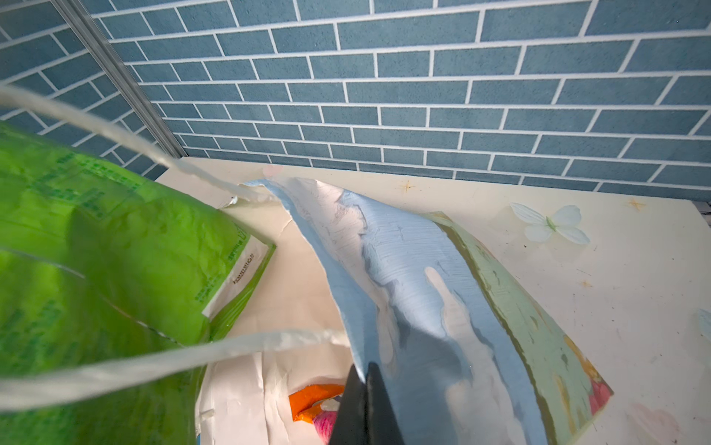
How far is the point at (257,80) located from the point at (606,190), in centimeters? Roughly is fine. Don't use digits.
sixty-eight centimetres
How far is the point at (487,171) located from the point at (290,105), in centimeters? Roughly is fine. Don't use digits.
forty-one centimetres
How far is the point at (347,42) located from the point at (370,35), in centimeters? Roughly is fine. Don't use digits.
four centimetres
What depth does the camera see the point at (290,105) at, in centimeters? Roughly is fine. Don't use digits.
fifty-one centimetres
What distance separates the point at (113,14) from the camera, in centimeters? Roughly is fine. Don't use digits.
forty-nine centimetres
